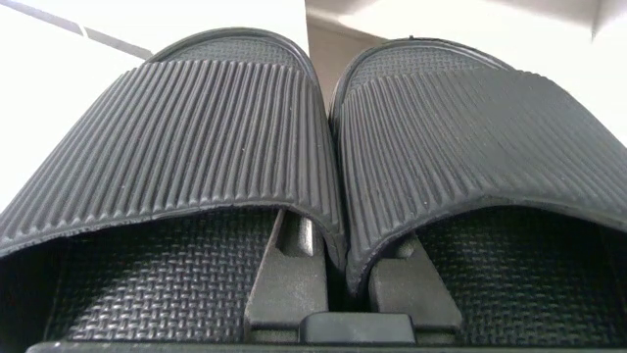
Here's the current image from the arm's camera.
Prompt: How far back from the lens is pixel 81,105?
A. 171cm
B. 107cm
C. 68cm
D. 271cm
Response: B

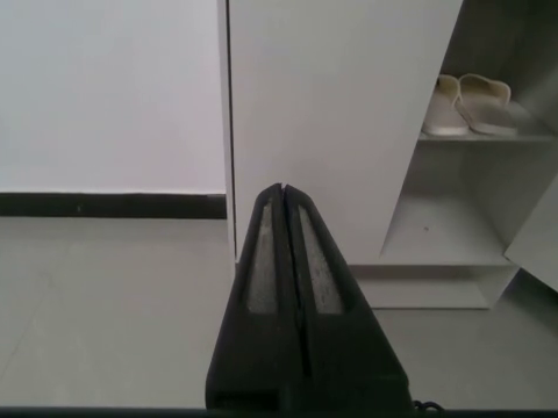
Prompt: How far back from the lens is the cabinet shelf seen at 486,137?
A. 13cm
B. 102cm
C. 52cm
D. 26cm
Response: C

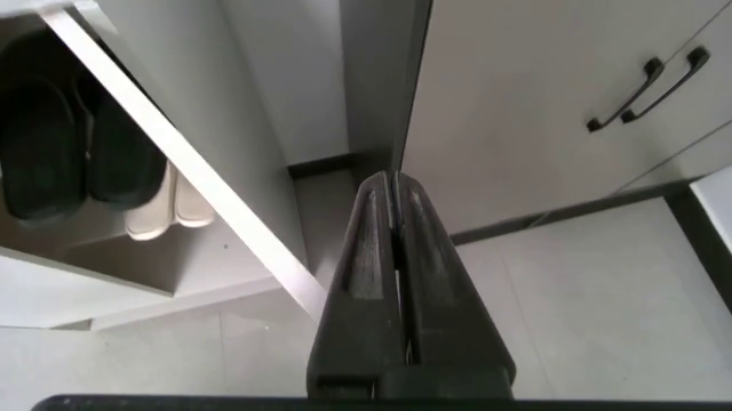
Prompt: How far back from the lens is pixel 24,214?
A. 4cm
B. 17cm
C. 37cm
D. 8cm
Response: C

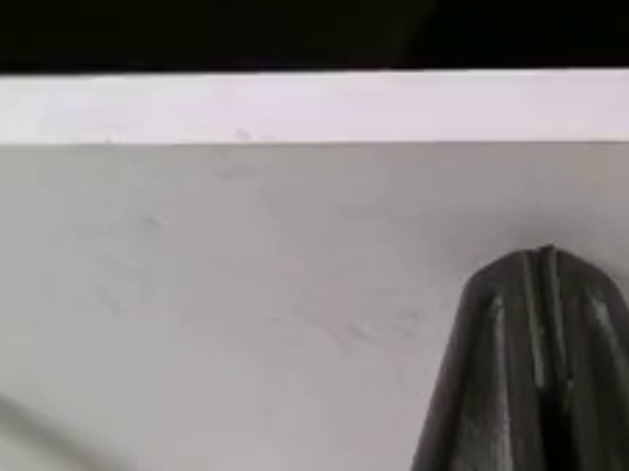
Prompt: How far back from the lens is pixel 594,148?
A. 16cm
B. 7cm
C. 33cm
Response: A

